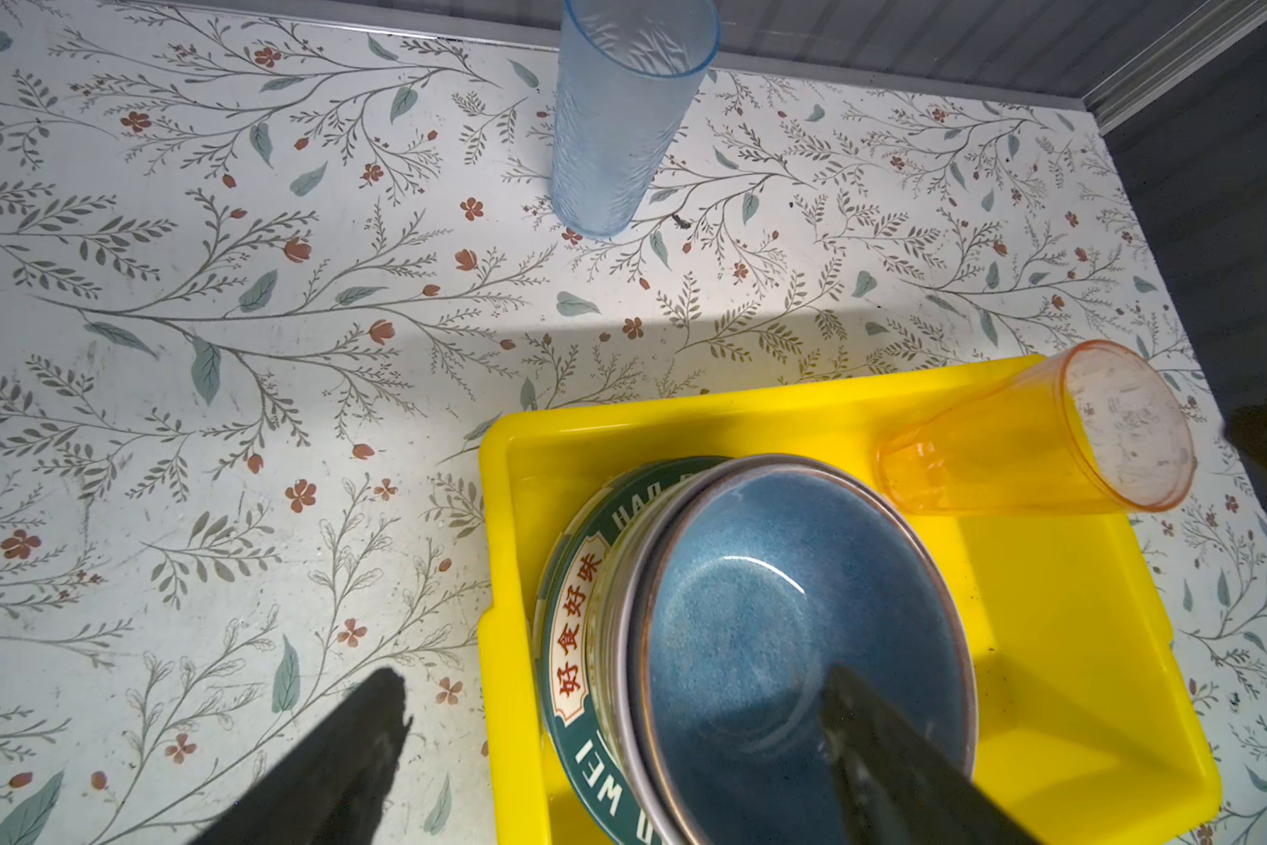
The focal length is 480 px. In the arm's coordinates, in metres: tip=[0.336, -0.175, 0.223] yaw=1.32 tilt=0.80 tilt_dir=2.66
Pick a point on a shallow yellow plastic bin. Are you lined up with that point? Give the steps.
Shallow yellow plastic bin: pixel (1096, 766)
Where the gripper would land if lowered vertically: (532, 625)
Error right in the picture ≈ 0.334 m
Error up in the picture ≈ -0.082 m
Picture right, in the arm's axes = (cos(yaw), sin(yaw)) = (cos(1.32), sin(1.32)) = (0.248, 0.969)
Picture up, in the arm's axes = (-sin(yaw), cos(yaw)) = (-0.969, 0.248)
Move = error right × picture right + error up × picture up = 0.334 × (0.248, 0.969) + (-0.082) × (-0.969, 0.248) = (0.162, 0.303) m
Target = tip + move = (0.336, -0.175) + (0.162, 0.303) = (0.498, 0.128) m
Distance to move = √(0.162² + 0.303²) = 0.344 m
Lined up (within 0.02 m)? 0.344 ≥ 0.02, so no
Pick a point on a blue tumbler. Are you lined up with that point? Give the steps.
Blue tumbler: pixel (638, 43)
Where the gripper would land if lowered vertically: (532, 625)
Error right in the picture ≈ 0.047 m
Error up in the picture ≈ 0.313 m
Picture right, in the arm's axes = (cos(yaw), sin(yaw)) = (cos(1.32), sin(1.32)) = (0.248, 0.969)
Picture up, in the arm's axes = (-sin(yaw), cos(yaw)) = (-0.969, 0.248)
Move = error right × picture right + error up × picture up = 0.047 × (0.248, 0.969) + 0.313 × (-0.969, 0.248) = (-0.292, 0.123) m
Target = tip + move = (0.336, -0.175) + (-0.292, 0.123) = (0.044, -0.052) m
Distance to move = √((-0.292)² + 0.123²) = 0.317 m
Lined up (within 0.02 m)? 0.317 ≥ 0.02, so no
